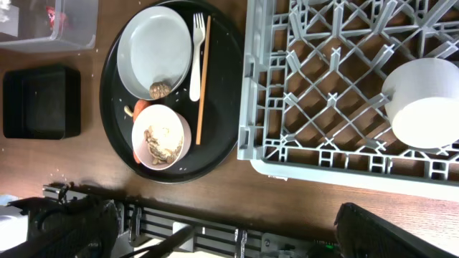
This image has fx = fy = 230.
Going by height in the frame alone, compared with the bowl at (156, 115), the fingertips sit lower.
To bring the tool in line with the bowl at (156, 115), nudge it left.
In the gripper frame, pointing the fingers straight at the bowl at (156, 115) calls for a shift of 13.9 centimetres to the left and 9.3 centimetres down.
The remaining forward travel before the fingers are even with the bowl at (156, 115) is 34.6 centimetres.
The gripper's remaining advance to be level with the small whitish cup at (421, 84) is 15.7 centimetres.
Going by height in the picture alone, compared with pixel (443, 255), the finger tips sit higher.
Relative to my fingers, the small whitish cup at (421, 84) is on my right.
